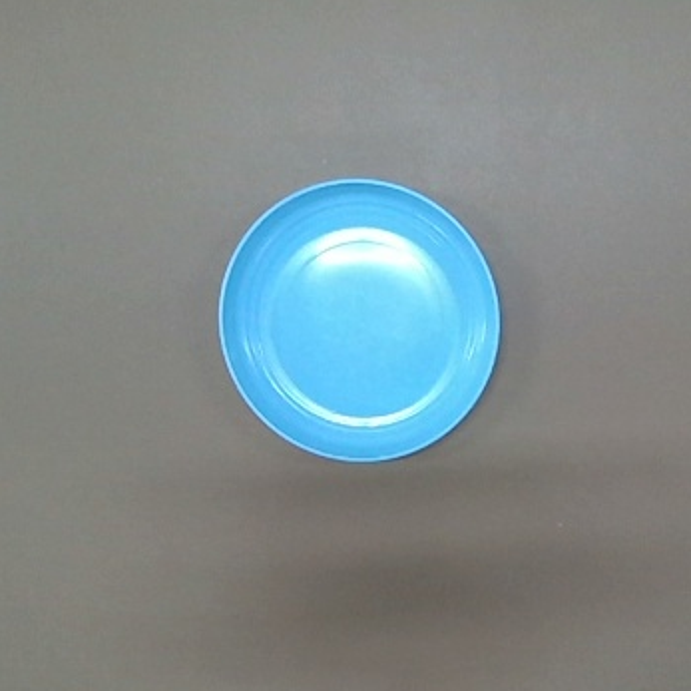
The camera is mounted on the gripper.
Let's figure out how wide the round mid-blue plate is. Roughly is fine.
197 millimeters.
